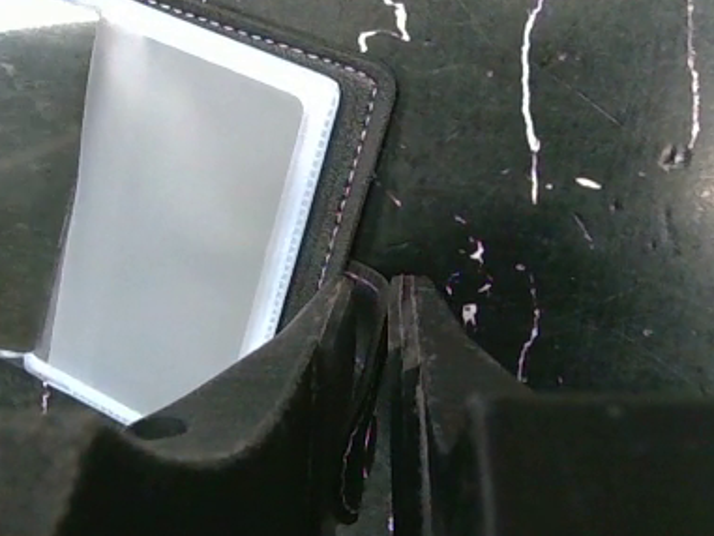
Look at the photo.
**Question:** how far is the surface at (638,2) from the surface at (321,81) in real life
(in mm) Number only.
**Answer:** 59

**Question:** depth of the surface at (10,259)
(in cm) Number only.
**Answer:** 17.3

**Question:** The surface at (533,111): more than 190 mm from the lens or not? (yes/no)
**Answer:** No

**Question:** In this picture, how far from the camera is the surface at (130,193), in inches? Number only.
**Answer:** 6.3

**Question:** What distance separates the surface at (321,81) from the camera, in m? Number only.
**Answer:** 0.139

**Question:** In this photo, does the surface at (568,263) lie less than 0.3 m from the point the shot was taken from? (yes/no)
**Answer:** Yes

